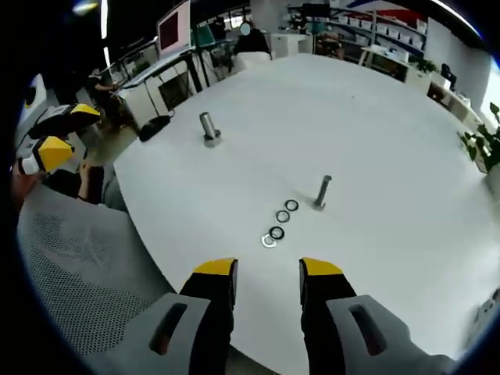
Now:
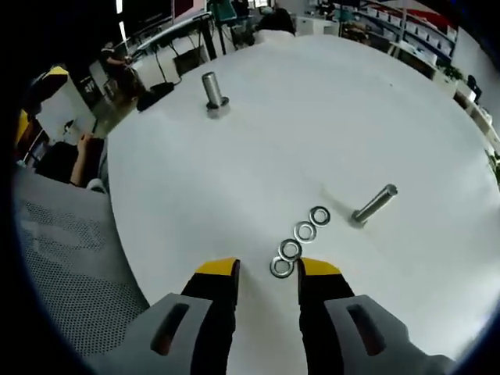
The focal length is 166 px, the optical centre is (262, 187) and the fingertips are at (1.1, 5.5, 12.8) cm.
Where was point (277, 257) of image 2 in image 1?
[266, 236]
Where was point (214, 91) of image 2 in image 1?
[209, 126]
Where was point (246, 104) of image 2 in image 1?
[233, 133]
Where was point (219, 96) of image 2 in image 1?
[213, 129]
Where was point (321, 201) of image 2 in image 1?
[292, 196]
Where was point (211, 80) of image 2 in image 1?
[207, 119]
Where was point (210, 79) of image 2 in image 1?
[206, 118]
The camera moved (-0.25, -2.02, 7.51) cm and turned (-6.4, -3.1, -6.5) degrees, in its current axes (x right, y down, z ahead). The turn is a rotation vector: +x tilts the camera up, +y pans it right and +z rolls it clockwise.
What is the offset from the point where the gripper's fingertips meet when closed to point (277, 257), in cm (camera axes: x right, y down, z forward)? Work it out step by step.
Match in image 1: (266, 236)
Lens distortion: too large to triangulate
Depth ≈ 12.5 cm
Right of the camera ≈ 1.3 cm
Down from the camera ≈ 5.7 cm
Offset = (right, down, depth) - fingertips = (1.3, 5.7, 12.5) - (1.1, 5.5, 12.8) = (0.2, 0.2, -0.3) cm
Would closing now pinch that exact spot? yes
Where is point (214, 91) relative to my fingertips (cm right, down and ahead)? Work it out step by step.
Match in image 1: (209, 126)
Lens distortion: too large to triangulate
Depth ≈ 19.1 cm
Right of the camera ≈ -6.5 cm
Down from the camera ≈ -13.1 cm
Offset = (right, down, depth) - fingertips = (-6.5, -13.1, 19.1) - (1.1, 5.5, 12.8) = (-7.6, -18.6, 6.3) cm
Would closing now pinch that exact spot? no
